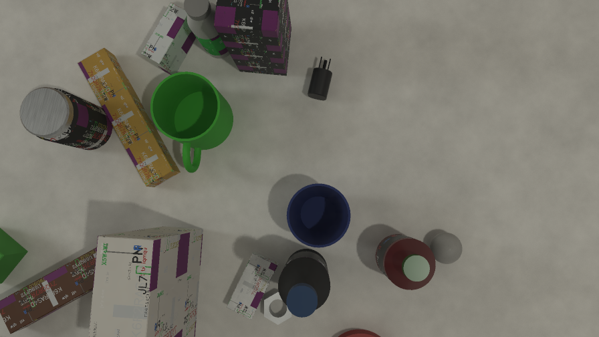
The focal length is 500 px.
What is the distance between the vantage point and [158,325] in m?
0.53

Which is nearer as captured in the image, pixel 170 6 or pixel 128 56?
pixel 170 6

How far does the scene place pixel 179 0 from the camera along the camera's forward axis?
745 mm

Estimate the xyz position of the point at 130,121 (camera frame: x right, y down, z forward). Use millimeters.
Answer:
(-234, -65, 695)

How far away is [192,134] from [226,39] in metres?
0.19

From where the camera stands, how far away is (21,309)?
0.68 metres

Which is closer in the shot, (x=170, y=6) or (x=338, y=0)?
(x=170, y=6)

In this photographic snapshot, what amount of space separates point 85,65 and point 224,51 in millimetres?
195

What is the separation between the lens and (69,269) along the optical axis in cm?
68.5

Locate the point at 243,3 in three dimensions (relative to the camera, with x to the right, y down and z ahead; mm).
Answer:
(-61, -179, 545)

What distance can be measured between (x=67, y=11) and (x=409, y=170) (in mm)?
558

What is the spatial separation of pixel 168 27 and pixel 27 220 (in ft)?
1.14

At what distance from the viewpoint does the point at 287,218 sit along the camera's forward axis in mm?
627

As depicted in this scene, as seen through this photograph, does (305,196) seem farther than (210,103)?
No

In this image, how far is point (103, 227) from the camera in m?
0.72

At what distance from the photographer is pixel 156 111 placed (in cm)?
64.4

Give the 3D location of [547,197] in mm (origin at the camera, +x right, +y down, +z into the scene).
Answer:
(349, 41, 707)

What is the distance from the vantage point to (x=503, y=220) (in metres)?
0.71

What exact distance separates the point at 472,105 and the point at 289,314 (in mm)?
393

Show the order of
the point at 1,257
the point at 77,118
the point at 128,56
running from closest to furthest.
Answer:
the point at 77,118 → the point at 1,257 → the point at 128,56

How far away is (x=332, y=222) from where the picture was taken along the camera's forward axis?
2.330ft

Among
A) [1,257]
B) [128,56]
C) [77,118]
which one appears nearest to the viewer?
[77,118]

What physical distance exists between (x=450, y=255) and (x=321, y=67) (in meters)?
0.32
